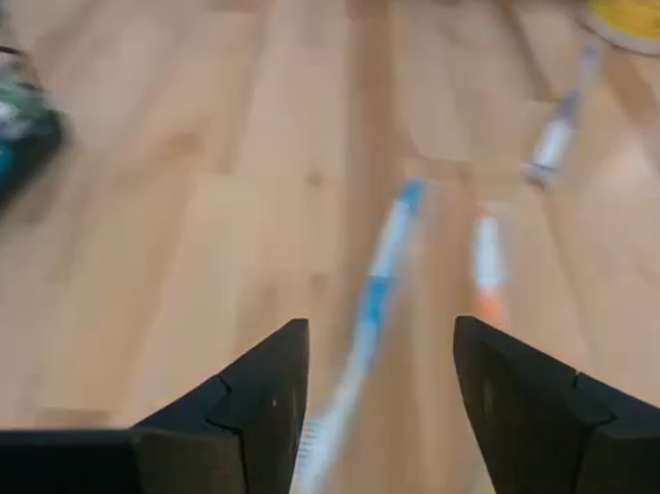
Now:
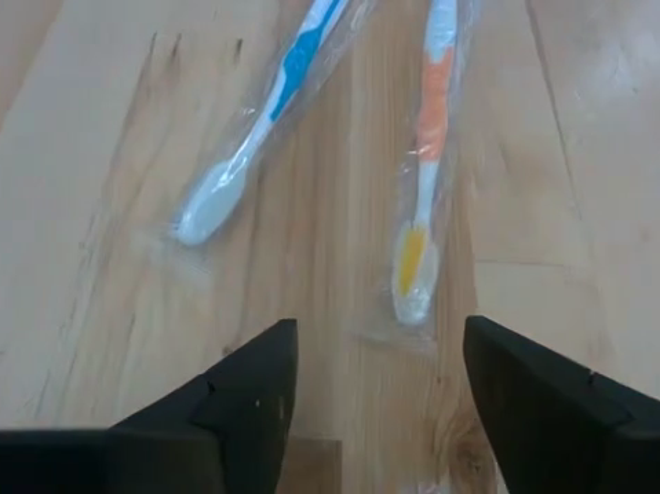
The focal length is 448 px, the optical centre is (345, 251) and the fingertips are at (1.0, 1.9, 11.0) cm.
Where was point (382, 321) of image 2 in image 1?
out of view
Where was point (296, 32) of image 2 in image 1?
[366, 276]
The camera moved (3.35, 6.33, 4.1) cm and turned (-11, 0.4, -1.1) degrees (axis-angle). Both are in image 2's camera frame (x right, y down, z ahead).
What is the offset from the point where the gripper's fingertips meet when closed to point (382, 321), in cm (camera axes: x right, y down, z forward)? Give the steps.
Match in image 1: out of view, so can't triangulate
Estimated depth ≈ 14.4 cm
Right of the camera = (x - centre x) · depth / focal length = (382 - 345) · 14.4 / 448 = 1.2 cm
Down from the camera = (y - centre y) · depth / focal length = (321 - 251) · 14.4 / 448 = 2.2 cm
From the fingertips = (right, down, depth) - fingertips = (1.2, 2.2, 14.4) - (1.0, 1.9, 11.0) = (0.2, 0.3, 3.4) cm
Between the fingers? no
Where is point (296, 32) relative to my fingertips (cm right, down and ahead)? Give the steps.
Match in image 1: (366, 276)
Lens distortion: small
Without the rotation = (366, 276) rotated by (11, -0.4, 1.1) degrees = (363, 190)
Shift in y = 190 - 32 = 158 px
Pixels from centre = 190 - 251 = -61 px
Depth = (focal length · move down - pixels from centre · move ahead) / shift = (448 · 6.33 - (-61) · 4.1) / 158 = (2835.84 - (-250.1)) / 158 = 3085.94 / 158 = 19.5 cm
Right of the camera = (x - centre x) · depth / focal length = (296 - 345) · 19.5 / 448 = -2.1 cm
Down from the camera = (y - centre y) · depth / focal length = (32 - 251) · 19.5 / 448 = -9.5 cm
From the fingertips = (right, down, depth) - fingertips = (-2.1, -9.5, 19.5) - (1.0, 1.9, 11.0) = (-3.1, -11.4, 8.5) cm
Between the fingers? no
